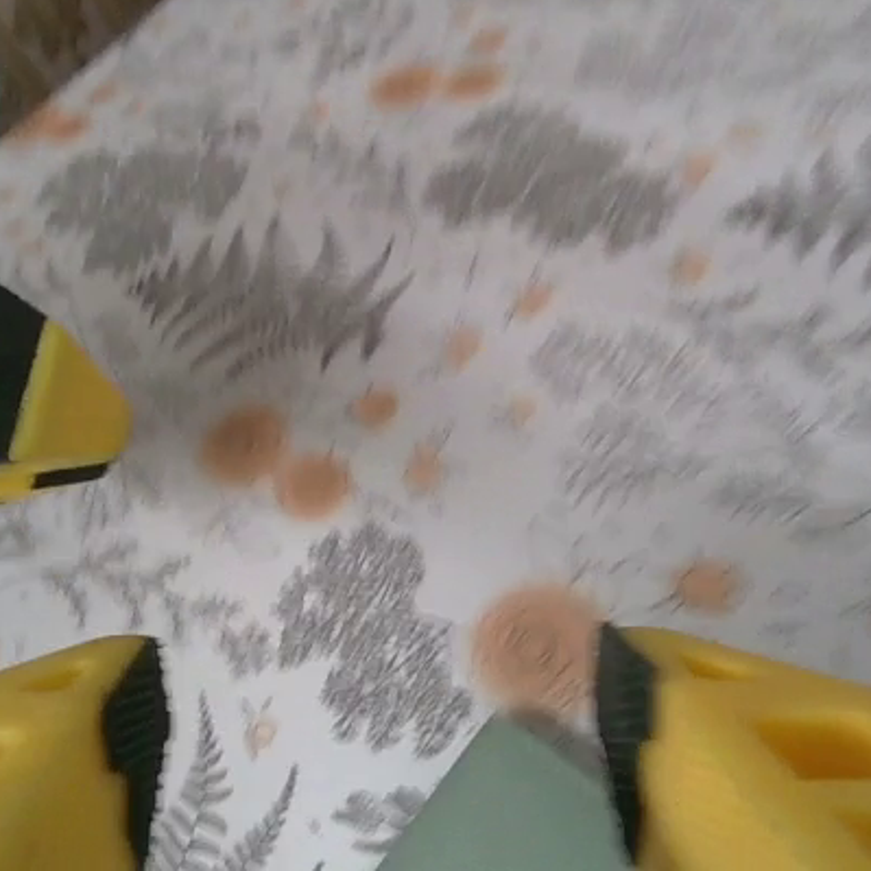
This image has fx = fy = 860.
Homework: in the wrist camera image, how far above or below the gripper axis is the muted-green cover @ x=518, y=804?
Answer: down 139 millimetres
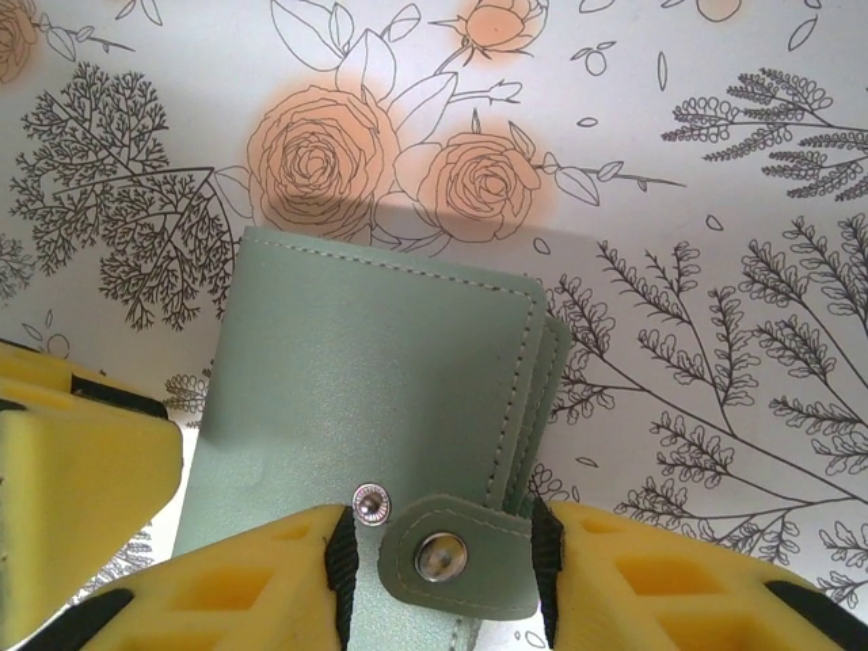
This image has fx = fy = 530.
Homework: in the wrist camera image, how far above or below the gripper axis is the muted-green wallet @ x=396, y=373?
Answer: up 18 millimetres
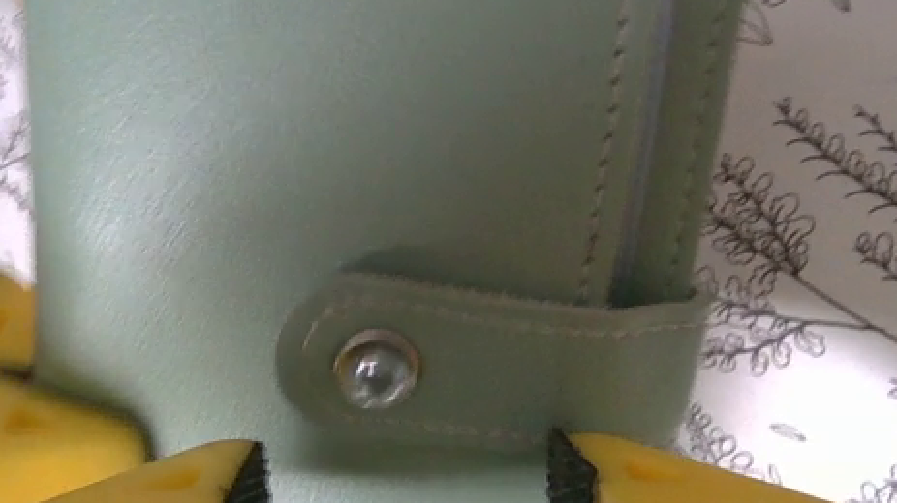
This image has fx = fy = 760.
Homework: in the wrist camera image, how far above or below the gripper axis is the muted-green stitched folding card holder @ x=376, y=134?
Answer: up 41 millimetres
